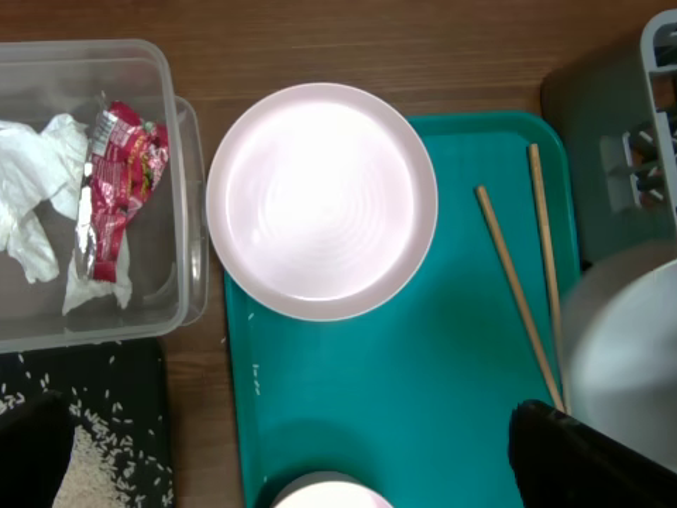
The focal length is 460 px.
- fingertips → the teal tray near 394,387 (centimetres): 32.1
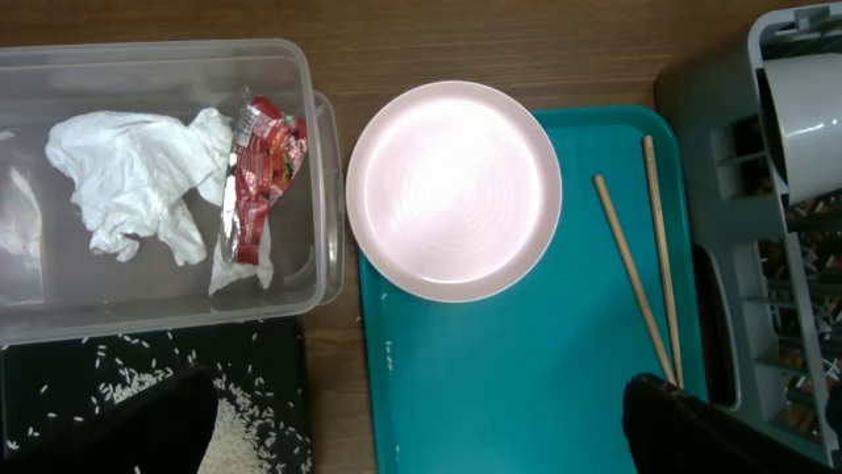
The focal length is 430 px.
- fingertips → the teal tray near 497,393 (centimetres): 32.2
